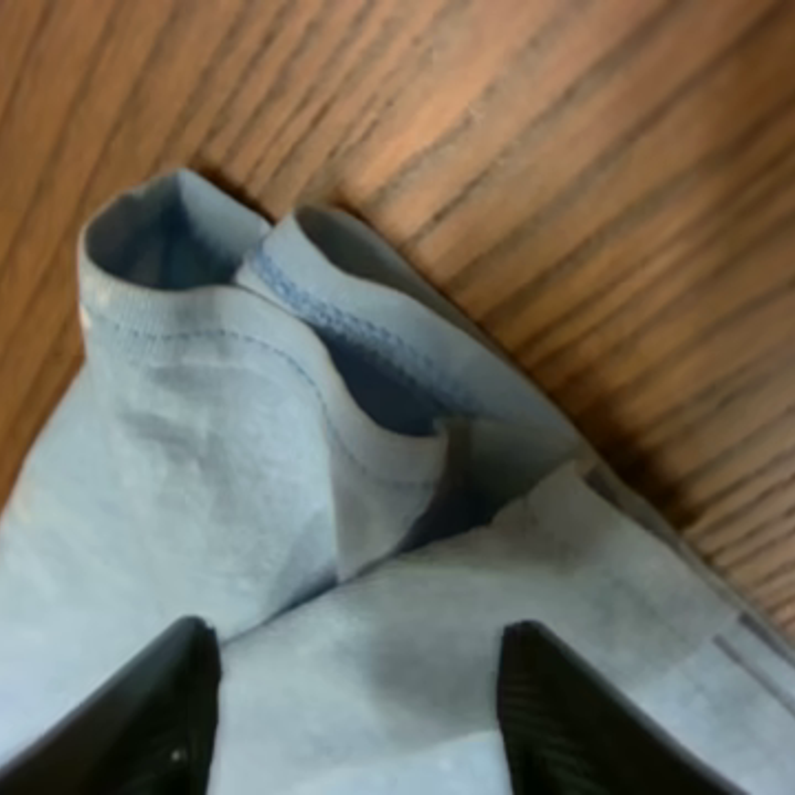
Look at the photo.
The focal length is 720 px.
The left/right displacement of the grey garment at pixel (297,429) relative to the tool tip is 1 cm left.
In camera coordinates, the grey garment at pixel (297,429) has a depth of 13 cm.
